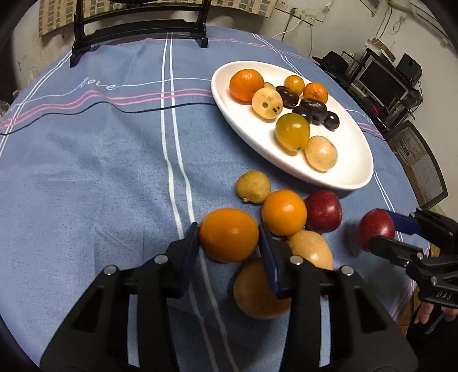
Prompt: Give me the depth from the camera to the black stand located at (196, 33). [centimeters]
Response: It's roughly 34.6 centimeters from the lens.

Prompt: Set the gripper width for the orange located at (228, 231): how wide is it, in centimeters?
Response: Looks like 3.7 centimeters.

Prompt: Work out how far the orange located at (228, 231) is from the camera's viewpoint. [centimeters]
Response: It's roughly 9.9 centimeters from the lens.

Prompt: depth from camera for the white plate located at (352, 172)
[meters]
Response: 0.194 meters, roughly.

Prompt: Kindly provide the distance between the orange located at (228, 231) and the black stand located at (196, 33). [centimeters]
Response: It comes to 50.8 centimeters.

